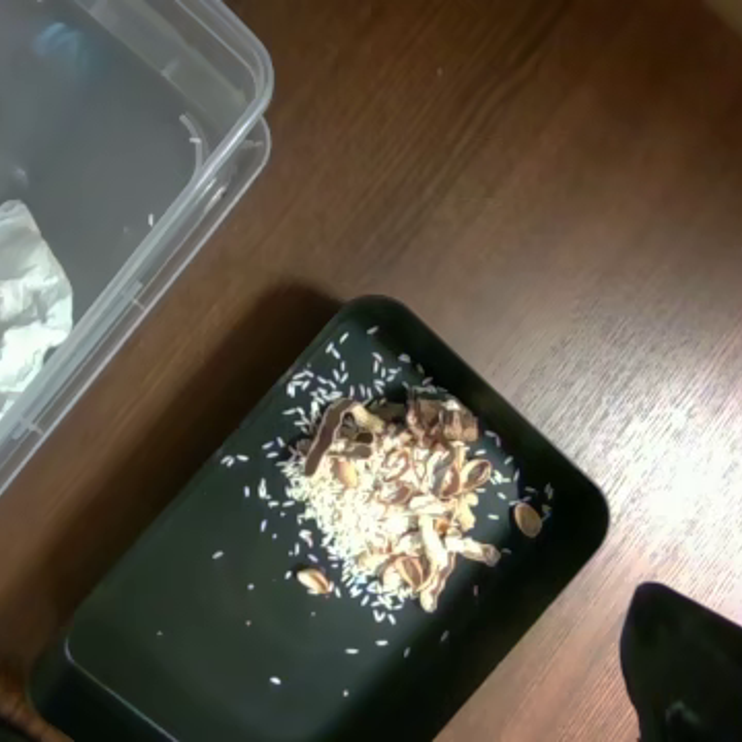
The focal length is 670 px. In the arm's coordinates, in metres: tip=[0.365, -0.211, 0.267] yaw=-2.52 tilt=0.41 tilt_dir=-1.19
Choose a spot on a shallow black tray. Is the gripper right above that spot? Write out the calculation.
Shallow black tray: at (165, 660)
Where the gripper would land: (250, 419)
Error right in the picture ≈ -0.046 m
Error up in the picture ≈ -0.135 m
Picture right, in the arm's axes = (cos(yaw), sin(yaw)) = (cos(-2.52), sin(-2.52)) = (-0.813, -0.582)
Picture up, in the arm's axes = (-sin(yaw), cos(yaw)) = (0.582, -0.813)
Move = error right × picture right + error up × picture up = -0.046 × (-0.813, -0.582) + (-0.135) × (0.582, -0.813) = (-0.041, 0.137) m
New position = tip + move = (0.365, -0.211) + (-0.041, 0.137) = (0.324, -0.074) m
Length of the move = √((-0.041)² + 0.137²) = 0.143 m
Lined up (within 0.02 m)? 0.143 ≥ 0.02, so no
